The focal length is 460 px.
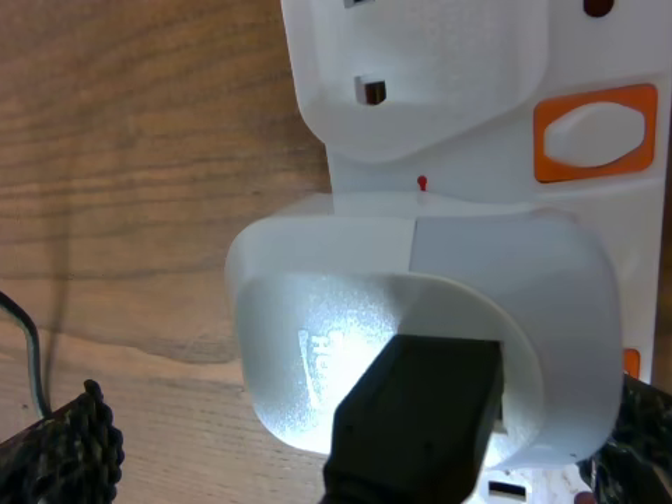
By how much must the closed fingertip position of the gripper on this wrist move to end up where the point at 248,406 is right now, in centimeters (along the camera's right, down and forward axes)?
(-3.1, 2.6, 8.1)

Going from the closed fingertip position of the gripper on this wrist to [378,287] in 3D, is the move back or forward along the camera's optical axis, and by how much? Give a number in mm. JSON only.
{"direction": "back", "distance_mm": 26}

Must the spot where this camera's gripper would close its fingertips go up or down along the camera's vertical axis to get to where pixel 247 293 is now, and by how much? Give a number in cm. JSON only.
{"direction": "up", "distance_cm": 2.7}

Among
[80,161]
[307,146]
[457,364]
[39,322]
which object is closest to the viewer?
[457,364]

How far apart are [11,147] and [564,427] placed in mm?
205

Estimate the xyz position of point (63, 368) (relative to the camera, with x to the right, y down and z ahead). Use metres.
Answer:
(-0.130, 0.056, 0.212)

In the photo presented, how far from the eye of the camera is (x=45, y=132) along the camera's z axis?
0.166 meters

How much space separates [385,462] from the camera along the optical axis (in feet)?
0.162

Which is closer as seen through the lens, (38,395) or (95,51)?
(95,51)

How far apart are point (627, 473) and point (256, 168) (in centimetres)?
11.5

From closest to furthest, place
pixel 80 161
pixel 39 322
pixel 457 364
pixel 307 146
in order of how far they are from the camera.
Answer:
pixel 457 364, pixel 307 146, pixel 80 161, pixel 39 322

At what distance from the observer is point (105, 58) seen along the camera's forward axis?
14.5 centimetres

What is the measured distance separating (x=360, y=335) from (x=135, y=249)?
0.409 feet

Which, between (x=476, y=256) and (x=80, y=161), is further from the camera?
(x=80, y=161)

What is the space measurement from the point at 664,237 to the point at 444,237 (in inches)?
2.78

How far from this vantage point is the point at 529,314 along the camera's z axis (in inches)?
2.58

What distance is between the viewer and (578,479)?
0.082 metres

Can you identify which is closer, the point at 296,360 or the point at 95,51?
the point at 296,360

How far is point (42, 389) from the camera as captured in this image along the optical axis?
0.225m

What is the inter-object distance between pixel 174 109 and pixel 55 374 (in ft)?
0.506

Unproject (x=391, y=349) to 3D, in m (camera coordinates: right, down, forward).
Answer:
(0.008, 0.015, 0.068)

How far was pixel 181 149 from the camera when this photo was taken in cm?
14.7

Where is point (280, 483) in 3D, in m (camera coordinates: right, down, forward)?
(-0.023, 0.094, 0.184)

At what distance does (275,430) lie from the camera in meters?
0.092

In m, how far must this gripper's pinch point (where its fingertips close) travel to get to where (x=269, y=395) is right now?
0.014

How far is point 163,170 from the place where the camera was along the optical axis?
152 millimetres
